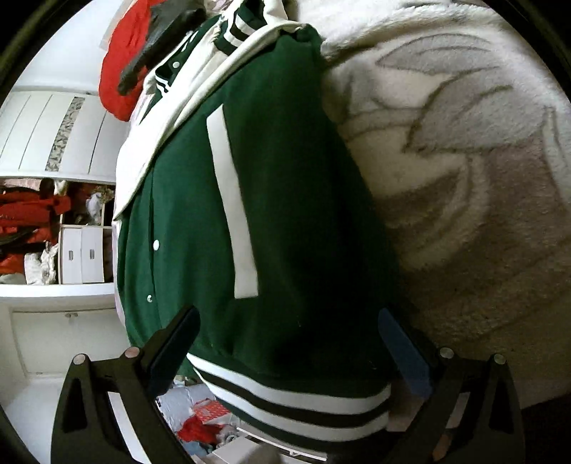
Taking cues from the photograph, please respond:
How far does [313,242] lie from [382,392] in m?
0.10

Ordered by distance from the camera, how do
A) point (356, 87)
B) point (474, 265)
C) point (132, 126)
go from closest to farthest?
point (474, 265) < point (356, 87) < point (132, 126)

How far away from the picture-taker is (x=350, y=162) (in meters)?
0.12

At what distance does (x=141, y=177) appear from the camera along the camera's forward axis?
0.898 feet

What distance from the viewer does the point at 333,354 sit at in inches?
4.45

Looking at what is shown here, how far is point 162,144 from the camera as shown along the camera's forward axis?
24.7cm

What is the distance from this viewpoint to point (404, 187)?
100 millimetres

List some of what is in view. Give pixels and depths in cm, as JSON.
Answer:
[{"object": "jacket", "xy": [286, 250], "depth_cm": 11.9}]

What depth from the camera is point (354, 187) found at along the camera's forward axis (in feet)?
0.38

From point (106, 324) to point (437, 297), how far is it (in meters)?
3.09

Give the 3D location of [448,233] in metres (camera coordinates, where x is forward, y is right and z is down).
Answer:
(0.086, 0.079, -0.004)

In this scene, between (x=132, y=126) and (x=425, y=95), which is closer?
(x=425, y=95)

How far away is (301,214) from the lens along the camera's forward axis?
11.9 cm

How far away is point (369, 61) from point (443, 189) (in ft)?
0.33

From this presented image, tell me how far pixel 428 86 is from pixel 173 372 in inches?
7.79

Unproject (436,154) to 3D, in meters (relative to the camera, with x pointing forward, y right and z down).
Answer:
(0.087, 0.077, -0.045)

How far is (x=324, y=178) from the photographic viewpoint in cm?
11.8
